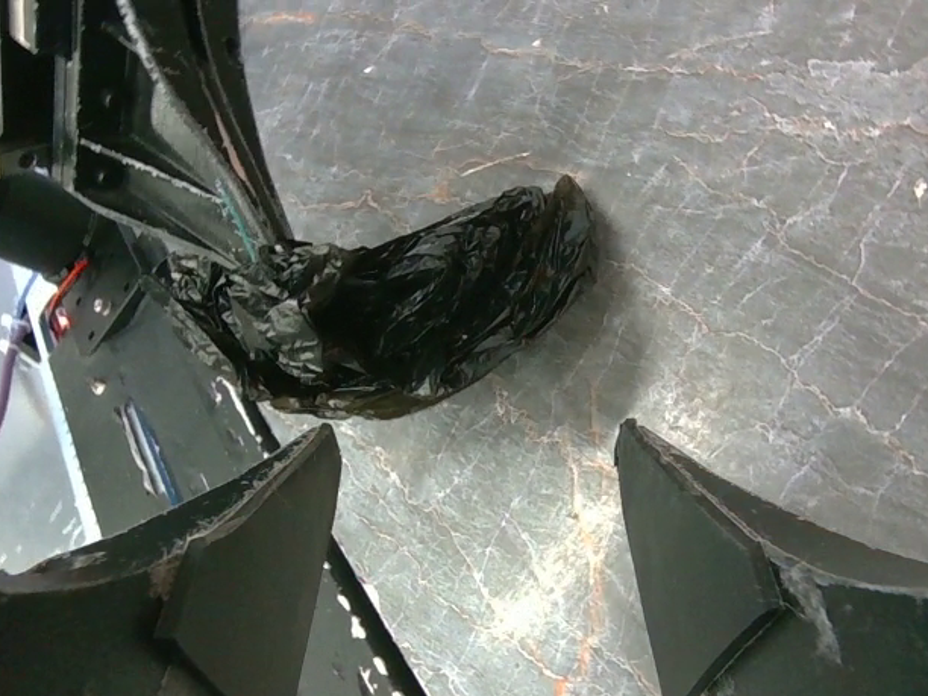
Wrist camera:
* **the black trash bag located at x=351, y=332 depth along approach from fingertips:** 5.1cm
* **end effector lateral offset to the black trash bag:** Left 3.8cm
